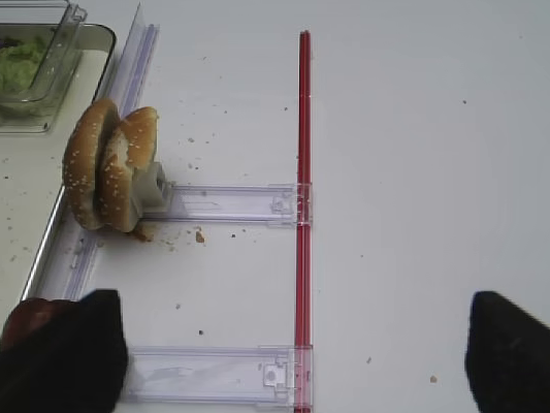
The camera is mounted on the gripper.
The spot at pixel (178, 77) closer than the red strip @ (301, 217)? Nope.
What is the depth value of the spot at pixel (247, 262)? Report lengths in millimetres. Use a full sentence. The camera sees the spot at pixel (247, 262) at a depth of 382 millimetres.
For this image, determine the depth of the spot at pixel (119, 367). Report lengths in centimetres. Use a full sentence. In this image, the depth of the spot at pixel (119, 367) is roughly 11.9 centimetres.
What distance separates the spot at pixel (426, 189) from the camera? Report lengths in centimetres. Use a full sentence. Relative to the camera, the spot at pixel (426, 189) sits at a depth of 41.7 centimetres.
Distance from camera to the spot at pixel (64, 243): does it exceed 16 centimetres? Yep.
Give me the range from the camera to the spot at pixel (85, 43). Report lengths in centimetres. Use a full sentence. The depth of the spot at pixel (85, 43) is 51.8 centimetres.
